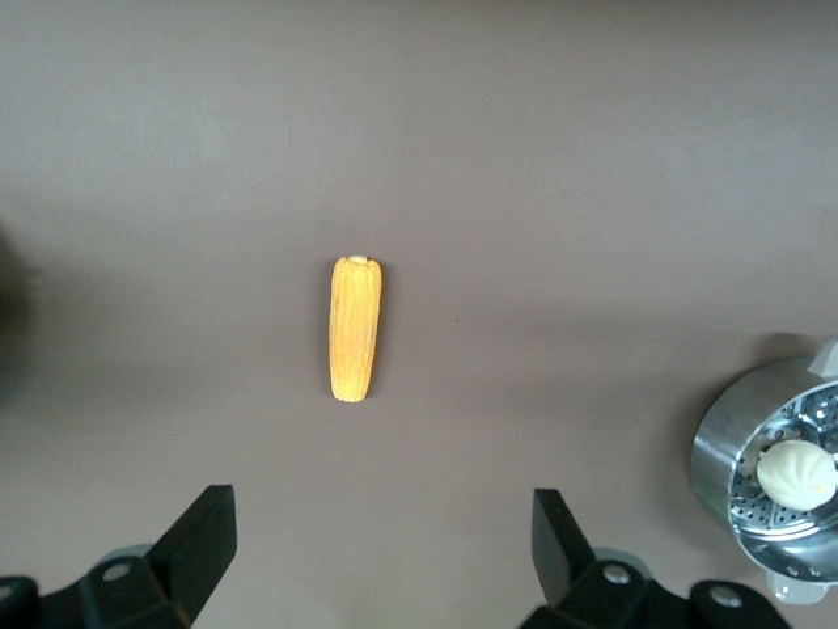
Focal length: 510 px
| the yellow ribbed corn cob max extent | 15.5 cm |
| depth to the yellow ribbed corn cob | 50.5 cm |
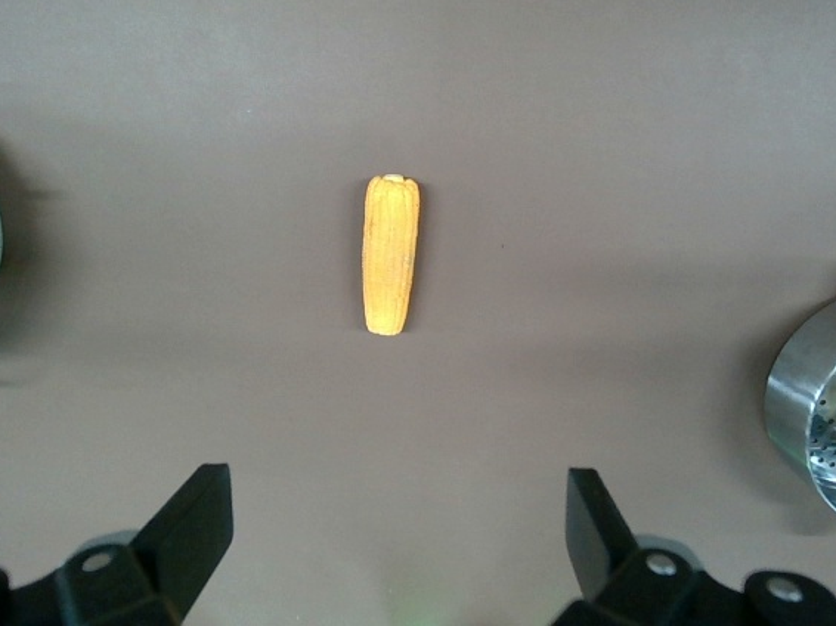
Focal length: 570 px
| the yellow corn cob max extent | 15.4 cm |
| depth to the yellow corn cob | 52.4 cm |
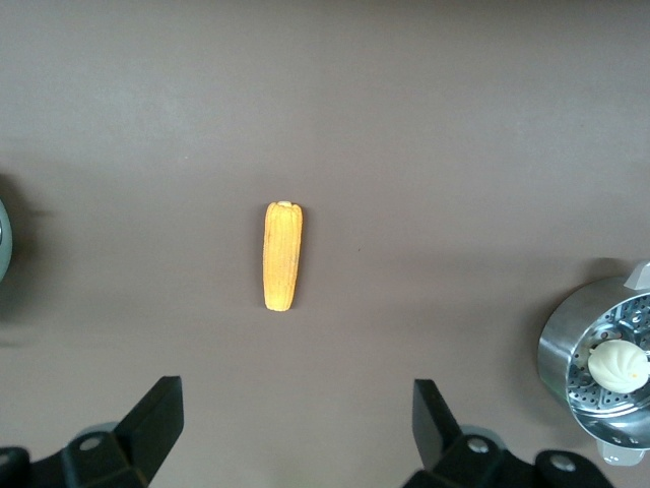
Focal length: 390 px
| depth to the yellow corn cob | 52.6 cm |
